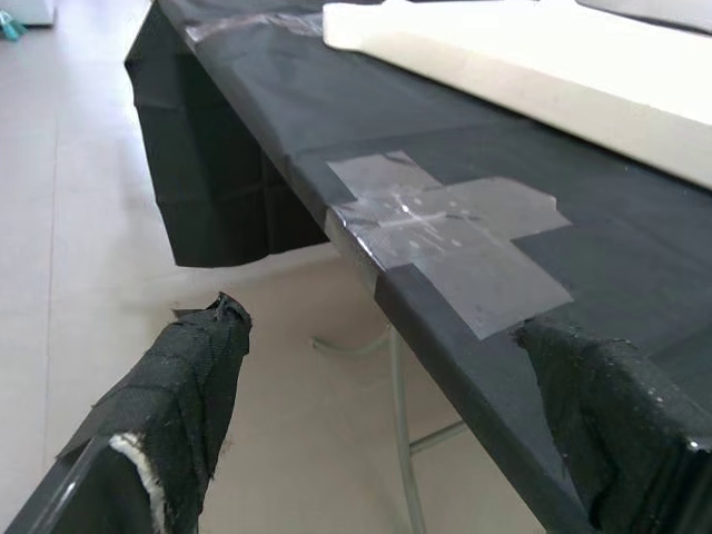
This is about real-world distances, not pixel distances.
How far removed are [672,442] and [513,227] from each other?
0.178 m

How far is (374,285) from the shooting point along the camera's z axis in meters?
0.209

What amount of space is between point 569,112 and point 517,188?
10.6cm

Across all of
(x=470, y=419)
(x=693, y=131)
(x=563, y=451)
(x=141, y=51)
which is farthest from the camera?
(x=141, y=51)

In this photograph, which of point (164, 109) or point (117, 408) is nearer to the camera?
point (117, 408)

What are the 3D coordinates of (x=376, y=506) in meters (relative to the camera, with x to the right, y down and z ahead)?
(0.028, 0.416, 0.807)

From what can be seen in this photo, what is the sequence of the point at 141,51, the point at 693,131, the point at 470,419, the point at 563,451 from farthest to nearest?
the point at 141,51, the point at 693,131, the point at 470,419, the point at 563,451

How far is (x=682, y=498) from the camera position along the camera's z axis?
0.201 feet

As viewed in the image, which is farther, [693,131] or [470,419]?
[693,131]

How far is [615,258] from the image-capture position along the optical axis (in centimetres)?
21.5

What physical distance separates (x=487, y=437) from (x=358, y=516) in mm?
737

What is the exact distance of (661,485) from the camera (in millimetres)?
63

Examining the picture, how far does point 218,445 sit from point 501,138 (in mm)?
292

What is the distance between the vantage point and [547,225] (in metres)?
0.233

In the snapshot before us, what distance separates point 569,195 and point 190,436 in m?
0.249

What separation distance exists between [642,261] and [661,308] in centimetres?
3.2

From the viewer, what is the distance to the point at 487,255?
0.211 meters

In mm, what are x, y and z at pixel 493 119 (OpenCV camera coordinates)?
(101, -117, 341)

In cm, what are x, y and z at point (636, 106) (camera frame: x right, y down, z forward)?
(17.8, -10.8, 28.8)

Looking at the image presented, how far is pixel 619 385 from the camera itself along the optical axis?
72 mm

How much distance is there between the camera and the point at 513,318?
0.595 feet

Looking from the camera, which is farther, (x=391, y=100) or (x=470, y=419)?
(x=391, y=100)

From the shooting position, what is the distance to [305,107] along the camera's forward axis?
1.107 feet
